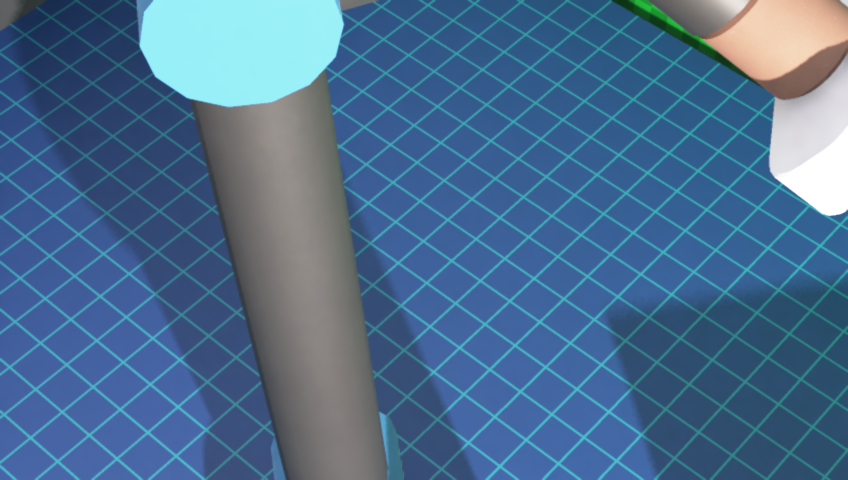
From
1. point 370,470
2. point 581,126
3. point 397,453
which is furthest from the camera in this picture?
point 581,126

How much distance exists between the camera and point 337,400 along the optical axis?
0.65 m

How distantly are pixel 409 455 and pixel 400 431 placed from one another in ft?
0.05

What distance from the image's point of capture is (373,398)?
67.5cm

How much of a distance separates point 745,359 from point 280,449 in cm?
34.2

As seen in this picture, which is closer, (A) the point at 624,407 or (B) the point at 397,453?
(B) the point at 397,453

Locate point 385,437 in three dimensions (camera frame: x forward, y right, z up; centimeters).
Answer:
(75.0, -1.8, -9.0)

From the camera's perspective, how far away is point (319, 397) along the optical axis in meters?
0.64

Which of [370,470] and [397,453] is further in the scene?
[397,453]

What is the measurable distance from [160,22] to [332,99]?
59.5 centimetres

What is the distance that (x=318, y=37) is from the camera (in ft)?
1.58

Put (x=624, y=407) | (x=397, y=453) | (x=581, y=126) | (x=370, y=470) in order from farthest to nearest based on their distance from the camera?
(x=581, y=126) > (x=624, y=407) > (x=397, y=453) > (x=370, y=470)

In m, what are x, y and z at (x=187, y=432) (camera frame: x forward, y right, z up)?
(0.900, -0.130, -0.105)

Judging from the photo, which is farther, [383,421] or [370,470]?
[383,421]

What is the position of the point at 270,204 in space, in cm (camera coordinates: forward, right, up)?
(55.0, -5.1, 1.2)

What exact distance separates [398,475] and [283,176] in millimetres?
240

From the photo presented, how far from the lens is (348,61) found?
3.555 feet

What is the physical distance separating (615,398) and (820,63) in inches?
13.63

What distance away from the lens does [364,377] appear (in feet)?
2.15

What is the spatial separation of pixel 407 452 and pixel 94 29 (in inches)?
15.38

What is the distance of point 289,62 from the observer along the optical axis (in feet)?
1.60

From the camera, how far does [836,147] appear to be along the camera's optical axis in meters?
0.59

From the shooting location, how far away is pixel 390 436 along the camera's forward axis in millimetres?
754
